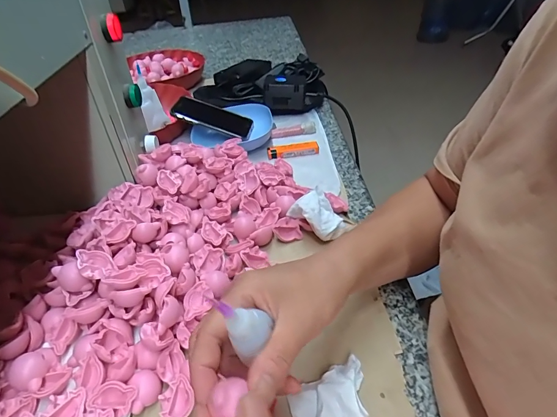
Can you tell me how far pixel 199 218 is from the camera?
1.401 feet

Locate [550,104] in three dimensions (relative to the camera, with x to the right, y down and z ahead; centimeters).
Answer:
(15.6, -6.0, 21.7)

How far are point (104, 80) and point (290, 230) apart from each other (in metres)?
0.272

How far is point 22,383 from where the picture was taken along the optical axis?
0.263m

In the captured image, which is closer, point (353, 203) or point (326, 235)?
point (326, 235)

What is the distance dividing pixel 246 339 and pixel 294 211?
0.741 ft

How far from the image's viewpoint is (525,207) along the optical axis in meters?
0.220

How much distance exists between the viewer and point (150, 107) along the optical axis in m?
0.601

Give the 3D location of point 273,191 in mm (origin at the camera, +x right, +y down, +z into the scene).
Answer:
(-8, -23, 459)

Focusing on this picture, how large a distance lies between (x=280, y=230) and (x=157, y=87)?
477 mm

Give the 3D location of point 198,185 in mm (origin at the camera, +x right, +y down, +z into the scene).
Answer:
(-101, -28, 433)

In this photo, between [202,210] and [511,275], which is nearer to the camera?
[511,275]

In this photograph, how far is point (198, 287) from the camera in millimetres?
335

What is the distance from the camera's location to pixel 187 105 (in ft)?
1.959

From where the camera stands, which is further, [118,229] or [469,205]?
[118,229]

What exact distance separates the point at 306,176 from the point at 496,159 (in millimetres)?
291

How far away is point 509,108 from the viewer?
0.244 m

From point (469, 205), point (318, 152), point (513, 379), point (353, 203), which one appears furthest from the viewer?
point (318, 152)

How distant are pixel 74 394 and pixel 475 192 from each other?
0.333 meters

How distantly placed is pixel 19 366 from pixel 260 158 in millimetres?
415

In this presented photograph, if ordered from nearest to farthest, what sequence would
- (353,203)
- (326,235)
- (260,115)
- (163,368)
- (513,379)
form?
(513,379), (163,368), (326,235), (353,203), (260,115)

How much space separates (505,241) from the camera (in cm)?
22.6

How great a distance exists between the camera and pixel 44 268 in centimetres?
34.4
